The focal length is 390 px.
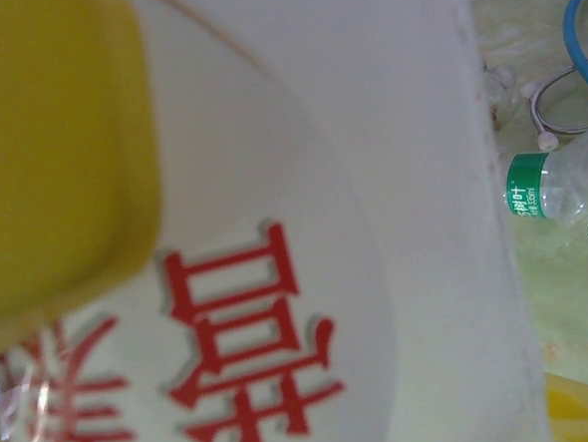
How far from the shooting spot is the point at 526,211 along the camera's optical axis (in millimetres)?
229

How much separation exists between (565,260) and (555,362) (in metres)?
0.062

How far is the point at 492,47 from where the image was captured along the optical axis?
0.348 meters

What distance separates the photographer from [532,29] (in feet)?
1.076

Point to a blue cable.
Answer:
(571, 39)

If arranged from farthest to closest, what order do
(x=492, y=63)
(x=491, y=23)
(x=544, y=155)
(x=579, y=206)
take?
(x=491, y=23) → (x=492, y=63) → (x=544, y=155) → (x=579, y=206)

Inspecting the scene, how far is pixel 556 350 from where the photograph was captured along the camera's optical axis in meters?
0.215

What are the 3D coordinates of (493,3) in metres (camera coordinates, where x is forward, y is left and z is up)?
(0.373, -0.197, 0.215)

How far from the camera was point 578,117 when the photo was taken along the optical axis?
0.868ft

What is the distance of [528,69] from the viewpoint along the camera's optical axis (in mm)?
312

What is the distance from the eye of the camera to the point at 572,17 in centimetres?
28.9

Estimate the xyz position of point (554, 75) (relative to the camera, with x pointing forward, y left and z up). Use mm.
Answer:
(288, -199, 111)

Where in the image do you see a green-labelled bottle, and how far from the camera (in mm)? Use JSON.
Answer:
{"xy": [558, 187], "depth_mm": 209}

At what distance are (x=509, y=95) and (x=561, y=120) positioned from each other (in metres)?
0.053

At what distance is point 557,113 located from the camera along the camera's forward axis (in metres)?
0.277

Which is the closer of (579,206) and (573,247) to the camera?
(579,206)

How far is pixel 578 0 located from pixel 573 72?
6.5cm

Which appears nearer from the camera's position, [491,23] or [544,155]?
[544,155]

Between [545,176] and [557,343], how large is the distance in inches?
3.77
